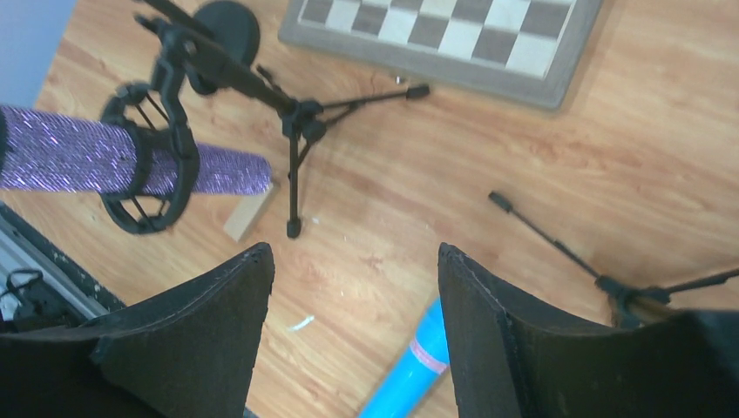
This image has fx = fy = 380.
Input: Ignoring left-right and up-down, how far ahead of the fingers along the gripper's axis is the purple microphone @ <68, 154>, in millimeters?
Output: 58 mm
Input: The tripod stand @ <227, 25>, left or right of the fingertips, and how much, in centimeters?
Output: 15.7 cm left
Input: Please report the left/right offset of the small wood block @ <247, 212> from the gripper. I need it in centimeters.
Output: 12.1 cm left
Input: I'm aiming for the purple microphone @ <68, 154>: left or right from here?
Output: Left
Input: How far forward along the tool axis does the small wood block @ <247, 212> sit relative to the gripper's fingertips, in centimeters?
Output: 17.0 cm
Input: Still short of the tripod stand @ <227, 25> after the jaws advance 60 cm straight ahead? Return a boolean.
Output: False
